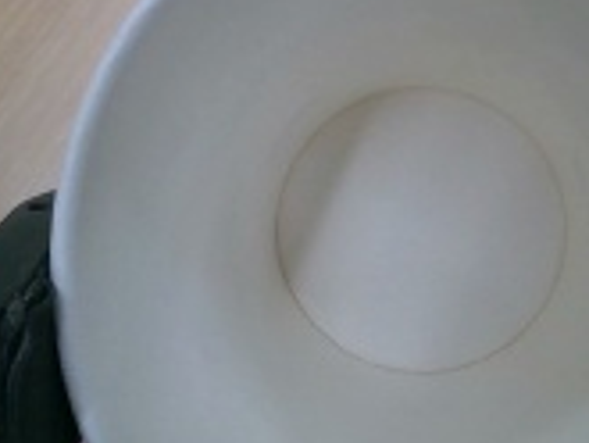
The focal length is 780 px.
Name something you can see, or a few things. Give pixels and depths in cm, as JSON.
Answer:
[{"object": "cup", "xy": [419, 223], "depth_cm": 12.7}]

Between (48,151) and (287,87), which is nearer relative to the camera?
(287,87)

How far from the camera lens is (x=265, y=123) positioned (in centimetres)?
10.5

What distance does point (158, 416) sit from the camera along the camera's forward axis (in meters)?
0.08

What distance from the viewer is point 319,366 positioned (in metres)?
0.12

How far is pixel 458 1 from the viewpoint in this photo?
0.300ft

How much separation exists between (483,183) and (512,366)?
0.03 m

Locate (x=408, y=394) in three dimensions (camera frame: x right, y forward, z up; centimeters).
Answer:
(1.7, 11.7, -2.6)

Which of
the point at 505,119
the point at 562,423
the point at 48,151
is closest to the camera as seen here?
the point at 562,423

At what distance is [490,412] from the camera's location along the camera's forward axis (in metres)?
0.10

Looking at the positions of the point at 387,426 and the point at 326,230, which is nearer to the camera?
the point at 387,426

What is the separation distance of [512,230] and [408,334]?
0.079ft

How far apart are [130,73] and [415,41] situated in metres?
0.04

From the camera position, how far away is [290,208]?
12.8 cm

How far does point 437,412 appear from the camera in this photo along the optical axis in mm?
110

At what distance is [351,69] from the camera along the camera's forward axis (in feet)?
0.36

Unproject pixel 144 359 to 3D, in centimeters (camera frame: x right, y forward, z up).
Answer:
(-1.7, 8.6, -1.5)

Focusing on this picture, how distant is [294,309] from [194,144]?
0.04 meters
